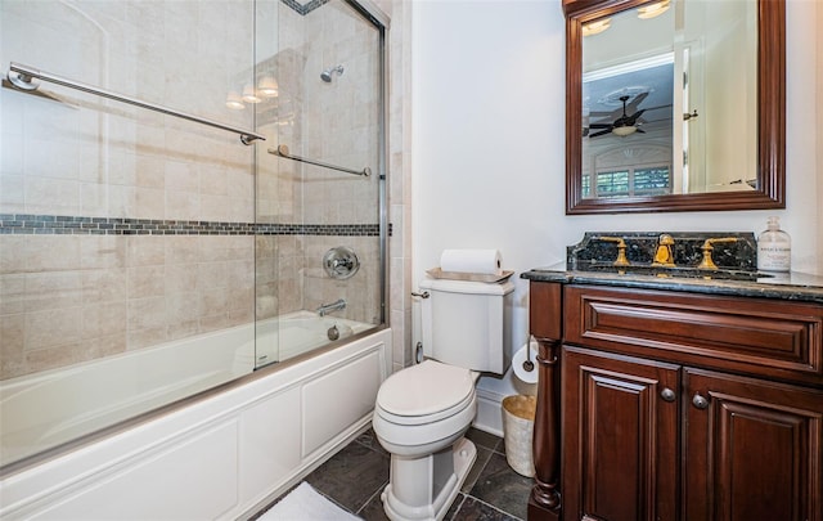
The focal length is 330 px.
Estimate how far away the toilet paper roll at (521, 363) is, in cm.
141.2
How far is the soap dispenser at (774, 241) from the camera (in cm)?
103.7
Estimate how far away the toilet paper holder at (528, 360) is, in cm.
139.5
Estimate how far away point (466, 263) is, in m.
1.504
